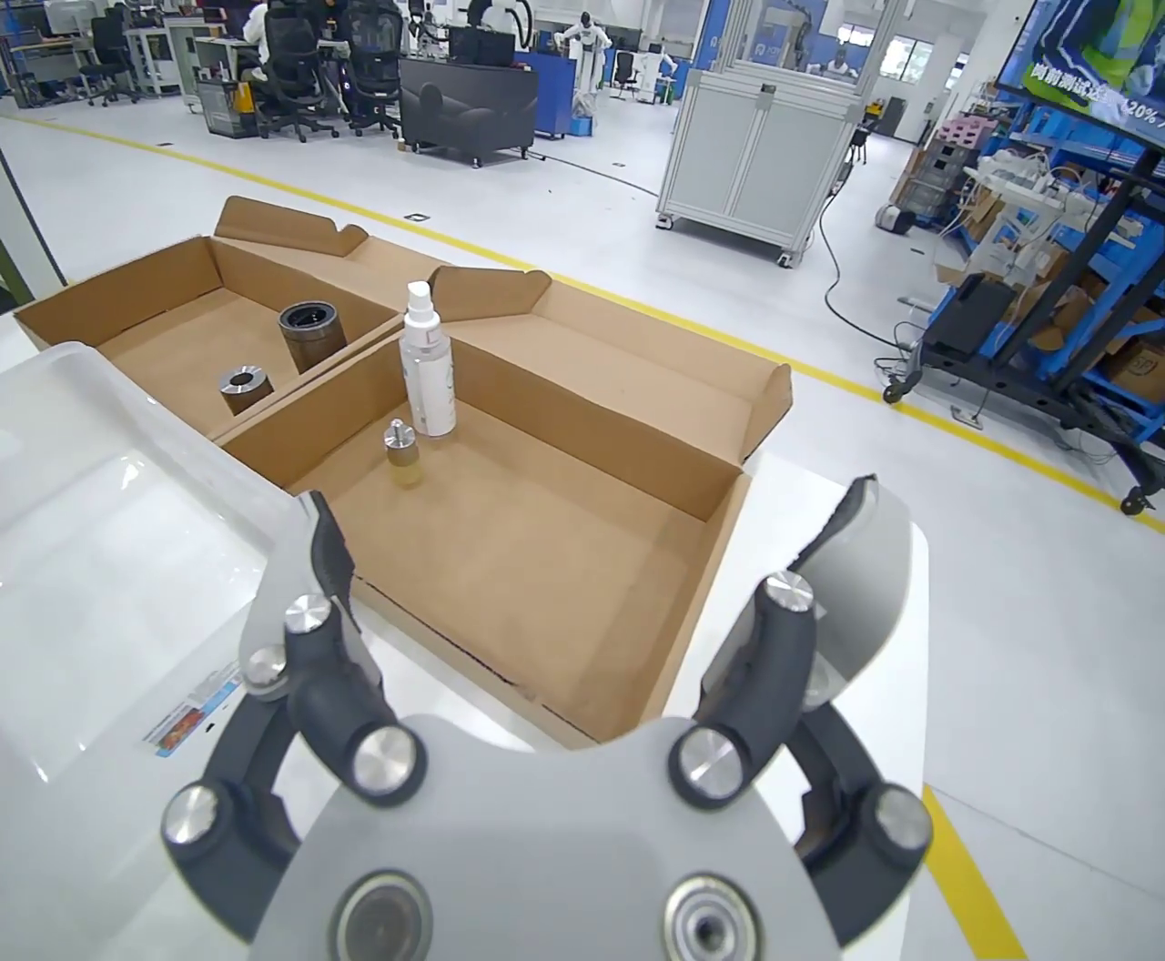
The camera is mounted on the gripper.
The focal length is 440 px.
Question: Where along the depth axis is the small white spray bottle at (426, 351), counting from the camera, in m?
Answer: Approximately 0.34 meters.

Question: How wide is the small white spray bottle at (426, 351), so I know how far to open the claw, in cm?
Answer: Approximately 4 centimeters.

